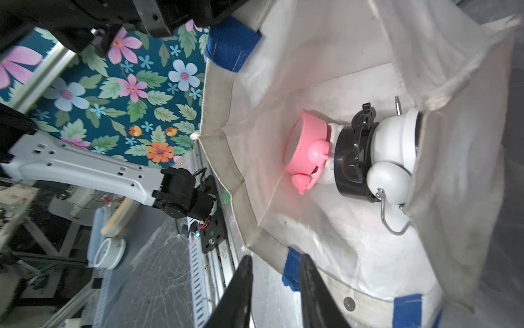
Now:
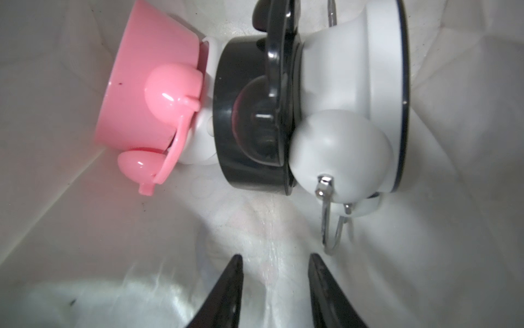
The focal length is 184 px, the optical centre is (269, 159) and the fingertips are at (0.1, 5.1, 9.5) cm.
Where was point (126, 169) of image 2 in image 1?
[294, 182]
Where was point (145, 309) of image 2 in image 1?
[304, 236]
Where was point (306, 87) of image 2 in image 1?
[376, 150]
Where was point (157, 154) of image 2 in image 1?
[307, 176]
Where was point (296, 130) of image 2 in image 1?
[369, 169]
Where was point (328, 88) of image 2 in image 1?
[385, 151]
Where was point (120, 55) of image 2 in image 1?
[300, 139]
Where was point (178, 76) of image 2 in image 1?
[320, 146]
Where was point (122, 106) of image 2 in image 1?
[298, 157]
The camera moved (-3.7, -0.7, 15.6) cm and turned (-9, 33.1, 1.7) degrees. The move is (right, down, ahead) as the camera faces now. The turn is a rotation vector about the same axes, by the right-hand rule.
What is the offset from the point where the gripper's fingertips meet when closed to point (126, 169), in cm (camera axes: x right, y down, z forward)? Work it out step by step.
Same point in image 1: (294, 182)
Lens distortion: small
Corrected for the turn = (294, 182) rotated by (9, -33.1, -1.7) degrees = (182, 154)
Disparity in x = 182 - 126 = 56 px
Pixels from centre = 182 - 269 = -87 px
Depth = (focal length * move right - pixels from centre * move ahead) / disparity = (184 * (-3.7) - (-87) * 15.6) / 56 = (-680.8 - (-1357.2)) / 56 = 676.4 / 56 = 12.1 cm
Right of the camera = (x - centre x) * depth / focal length = (126 - 269) * 12.1 / 184 = -9.4 cm
Down from the camera = (y - centre y) * depth / focal length = (169 - 159) * 12.1 / 184 = 0.7 cm
From the fingertips = (right, down, depth) - fingertips = (-9.4, 0.7, 12.1) - (0.1, 5.1, 9.5) = (-9.5, -4.4, 2.6) cm
Is that point where the fingertips would close? no
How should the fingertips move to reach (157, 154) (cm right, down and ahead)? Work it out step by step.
Same point in image 1: (307, 176)
Lens distortion: small
Corrected for the turn = (307, 176) rotated by (9, -33.1, -1.7) degrees = (197, 147)
Disparity in x = 197 - 157 = 40 px
Pixels from centre = 197 - 269 = -72 px
Depth = (focal length * move right - pixels from centre * move ahead) / disparity = (184 * (-3.7) - (-72) * 15.6) / 40 = (-680.8 - (-1123.2)) / 40 = 442.4 / 40 = 11.1 cm
Right of the camera = (x - centre x) * depth / focal length = (157 - 269) * 11.1 / 184 = -6.8 cm
Down from the camera = (y - centre y) * depth / focal length = (154 - 159) * 11.1 / 184 = -0.3 cm
From the fingertips = (right, down, depth) - fingertips = (-6.8, -0.3, 11.1) - (0.1, 5.1, 9.5) = (-6.9, -5.4, 1.6) cm
Is that point where the fingertips would close? no
